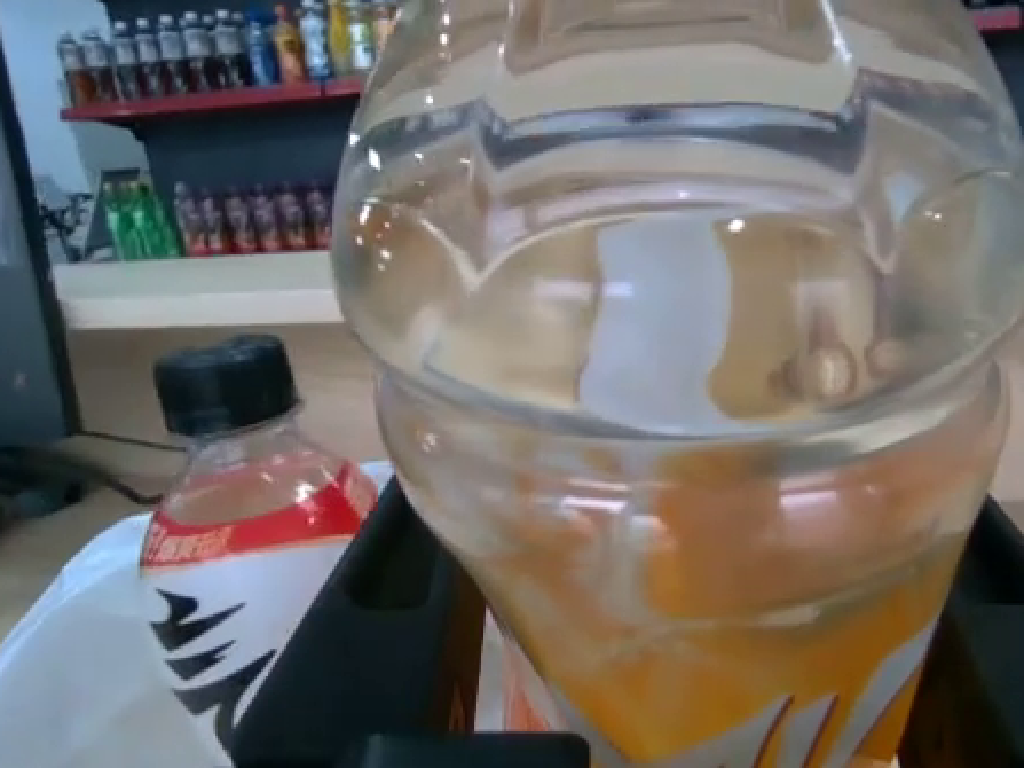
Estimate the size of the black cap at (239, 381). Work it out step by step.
Actual size ≈ 3.0 cm
Edges: (162, 402), (290, 369)
Size in pixels = √((290 − 162)² + (402 − 369)²) = 132 px
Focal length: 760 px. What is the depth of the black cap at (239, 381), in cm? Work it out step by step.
Distance = focal length × actual size / size in pixels = 760 × 3.0 / 132 = 17.3 cm
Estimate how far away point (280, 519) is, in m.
0.178
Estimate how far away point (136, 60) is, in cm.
169.9
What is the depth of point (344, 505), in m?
0.190
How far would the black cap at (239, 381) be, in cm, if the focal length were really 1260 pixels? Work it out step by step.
Distance = focal length × actual size / size in pixels = 1260 × 3.0 / 132 = 28.6 cm
